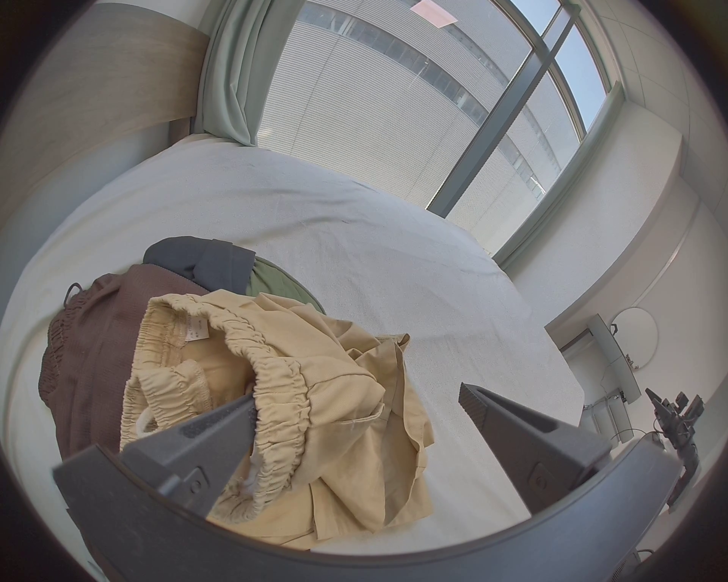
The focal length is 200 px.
The camera sees pixel column 425, row 124 at a depth of 94.7 centimetres.
In this image, the depth of pixel column 425, row 434 is roughly 17.7 centimetres.
Comparing pixel column 277, row 243 and pixel column 367, row 263, the smaller distance from the camera belongs to pixel column 277, row 243.
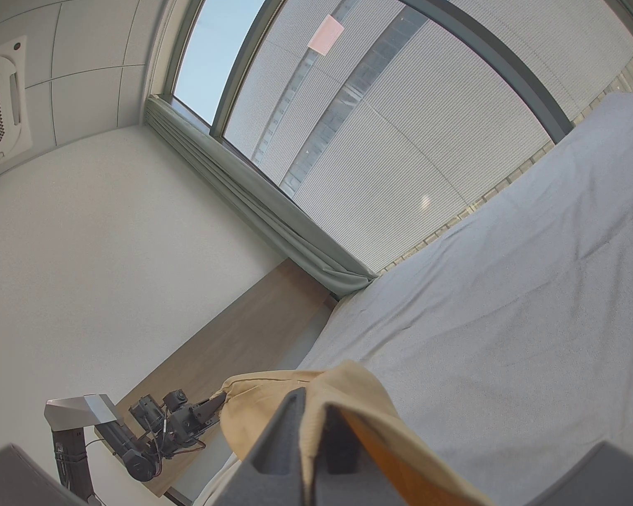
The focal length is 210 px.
The camera sees pixel column 472, row 394 at a depth of 25.5 centimetres.
In this image, the depth of pixel column 220, row 284 is roughly 117.4 centimetres.
Comparing pixel column 223, row 252 and pixel column 470, row 340, the smaller distance from the camera belongs to pixel column 470, row 340.
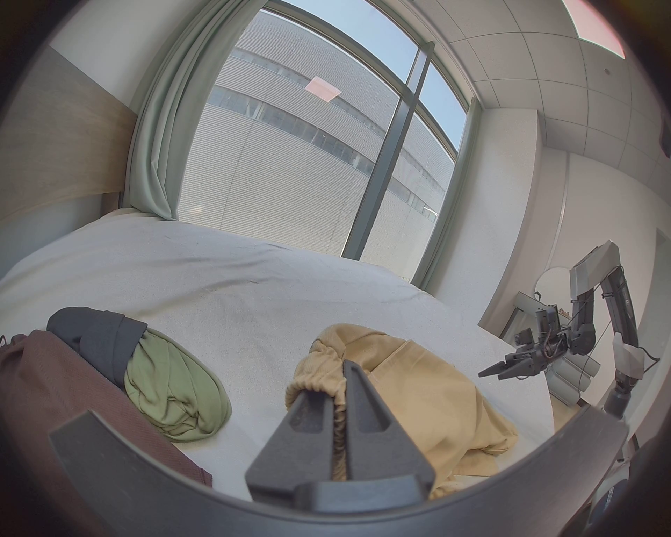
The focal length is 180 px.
The camera sees pixel column 264, row 142 at a depth of 92.8 centimetres.
In this image, the depth of pixel column 224, row 330 is roughly 27.6 centimetres.
Comparing pixel column 190, row 230 and pixel column 458, row 135, the smaller distance from the camera belongs to pixel column 190, row 230.
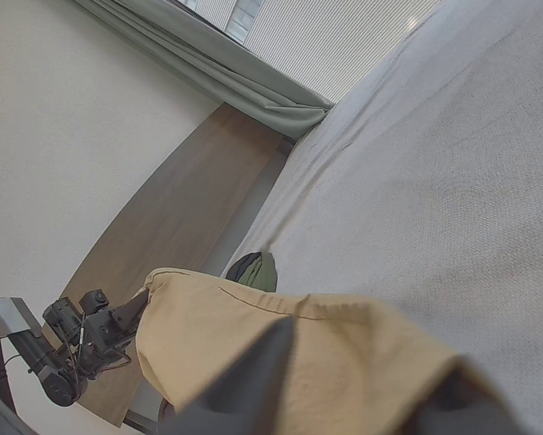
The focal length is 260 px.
The camera sees pixel column 263, row 14 at a depth of 102.8 centimetres.
In this image, the depth of pixel column 324, row 53 is roughly 104.8 centimetres.
Comparing pixel column 356, row 107 and pixel column 298, row 149, the smaller distance from the camera belongs to pixel column 356, row 107.
